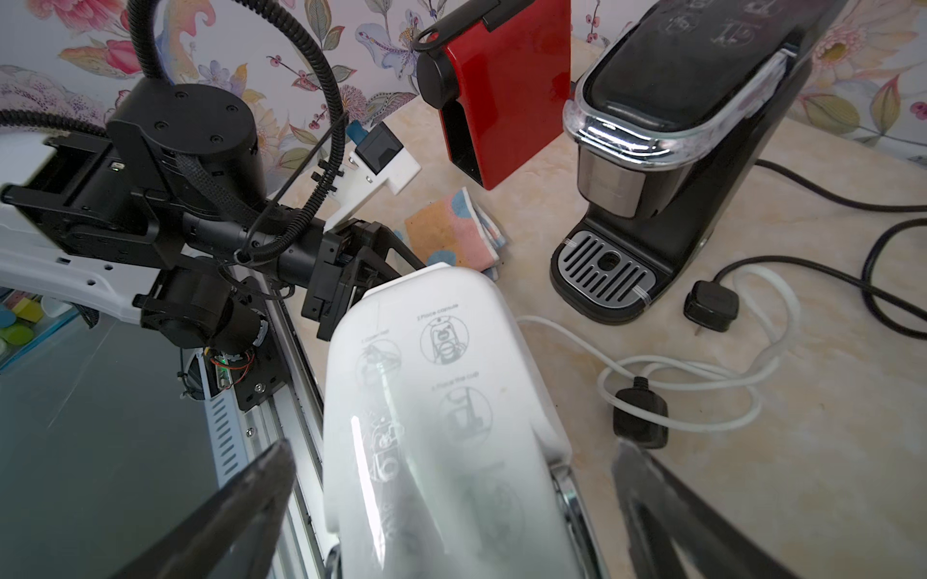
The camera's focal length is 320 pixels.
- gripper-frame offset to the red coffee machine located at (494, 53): right 4.5 centimetres; up 13.8 centimetres; forward 39.1 centimetres
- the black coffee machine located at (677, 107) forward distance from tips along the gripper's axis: 15.1 centimetres
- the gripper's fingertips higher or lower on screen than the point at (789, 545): higher
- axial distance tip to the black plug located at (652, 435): 13.1 centimetres
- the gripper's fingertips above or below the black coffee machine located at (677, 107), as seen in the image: below
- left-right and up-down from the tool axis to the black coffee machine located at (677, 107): right 13.1 centimetres; up 8.6 centimetres
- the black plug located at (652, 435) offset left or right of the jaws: right 17.0 centimetres
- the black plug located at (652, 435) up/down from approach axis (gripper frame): down 15.0 centimetres
